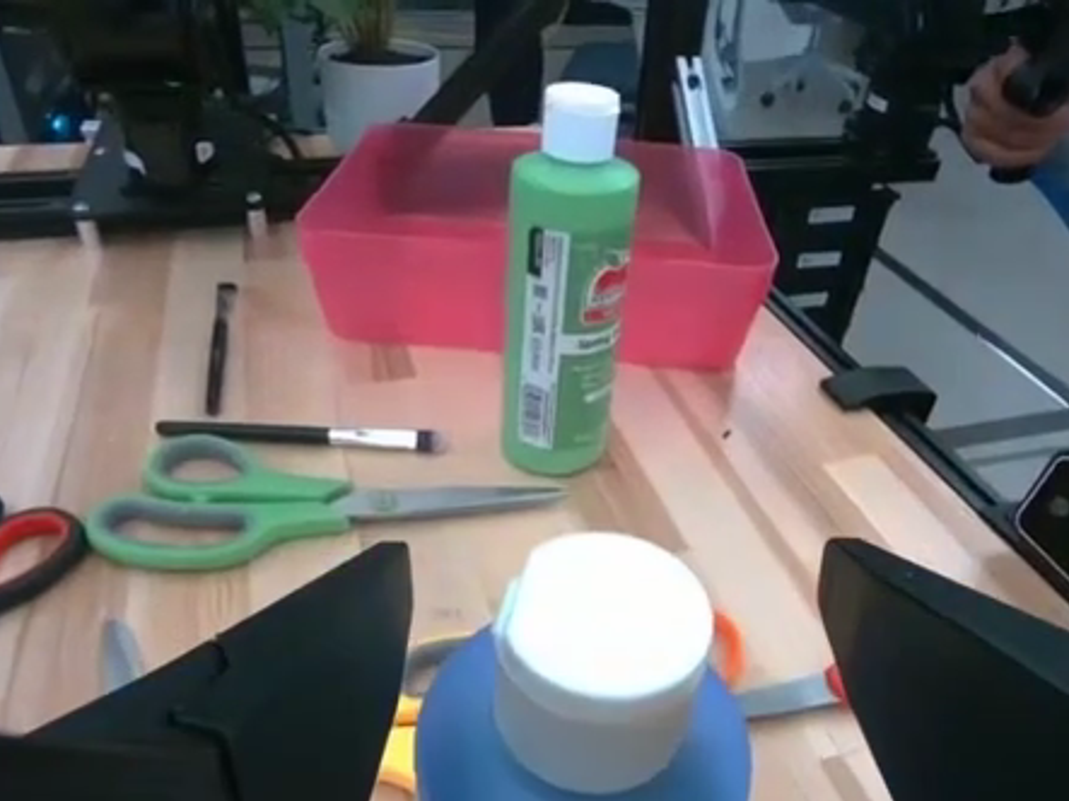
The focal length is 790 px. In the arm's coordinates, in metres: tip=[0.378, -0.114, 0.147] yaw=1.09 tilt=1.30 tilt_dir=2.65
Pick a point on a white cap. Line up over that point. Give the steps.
White cap: at (609, 633)
Spot straight below the gripper: (630, 578)
Offset right in the picture ≈ -0.003 m
Offset up in the picture ≈ -0.011 m
Picture right, in the arm's axes = (cos(yaw), sin(yaw)) = (cos(1.09), sin(1.09)) = (0.462, 0.887)
Picture up, in the arm's axes = (-sin(yaw), cos(yaw)) = (-0.887, 0.462)
Move = offset right * picture right + offset up * picture up = -0.003 * (0.462, 0.887) + (-0.011) * (-0.887, 0.462) = (0.008, -0.008) m
New position = tip + move = (0.378, -0.114) + (0.008, -0.008) = (0.386, -0.122) m
Distance to move = sqrt(0.008^2 + (-0.008)^2) = 0.011 m
Already lined up (within 0.02 m)? 0.011 < 0.02, so yes
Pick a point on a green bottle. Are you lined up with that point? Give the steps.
Green bottle: at (573, 288)
Spot straight below the gripper: (630, 578)
Offset right in the picture ≈ -0.003 m
Offset up in the picture ≈ 0.208 m
Picture right, in the arm's axes = (cos(yaw), sin(yaw)) = (cos(1.09), sin(1.09)) = (0.462, 0.887)
Picture up, in the arm's axes = (-sin(yaw), cos(yaw)) = (-0.887, 0.462)
Move = offset right * picture right + offset up * picture up = -0.003 * (0.462, 0.887) + 0.208 * (-0.887, 0.462) = (-0.186, 0.093) m
New position = tip + move = (0.378, -0.114) + (-0.186, 0.093) = (0.192, -0.021) m
Distance to move = sqrt((-0.186)^2 + 0.093^2) = 0.208 m
Lined up (within 0.02 m)? 0.208 >= 0.02, so no
